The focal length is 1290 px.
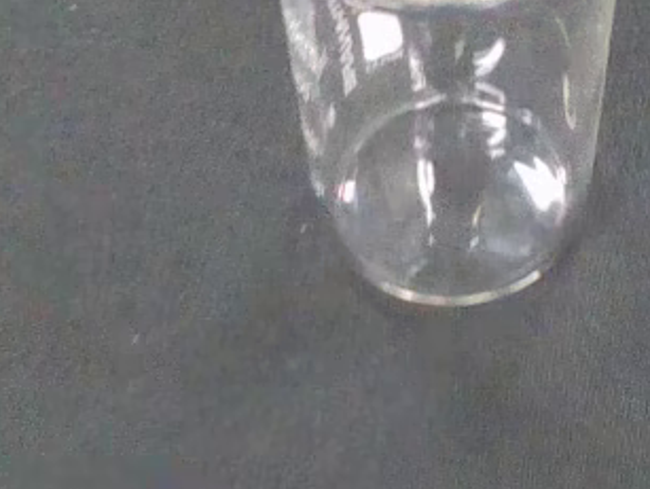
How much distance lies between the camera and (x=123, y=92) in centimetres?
34.0

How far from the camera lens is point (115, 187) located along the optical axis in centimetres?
32.3

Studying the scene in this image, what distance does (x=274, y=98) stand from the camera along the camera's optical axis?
334mm

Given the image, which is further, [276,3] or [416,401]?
[276,3]

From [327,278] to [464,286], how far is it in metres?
0.033

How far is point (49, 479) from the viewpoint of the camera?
280 mm

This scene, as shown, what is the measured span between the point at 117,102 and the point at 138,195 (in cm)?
3.1

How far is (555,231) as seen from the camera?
0.293m

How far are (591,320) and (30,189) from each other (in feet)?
0.457

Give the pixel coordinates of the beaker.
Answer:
(445,41)

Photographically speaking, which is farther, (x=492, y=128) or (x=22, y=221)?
(x=22, y=221)

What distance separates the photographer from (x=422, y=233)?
0.282 metres

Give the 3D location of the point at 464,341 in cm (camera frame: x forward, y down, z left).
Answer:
(28.8, 2.2, -3.1)

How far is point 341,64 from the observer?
0.250 meters

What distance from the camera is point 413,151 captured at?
10.39 inches

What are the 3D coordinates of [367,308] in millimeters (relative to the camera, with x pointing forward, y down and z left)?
(296, 15, -10)

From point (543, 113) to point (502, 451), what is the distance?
0.072 metres
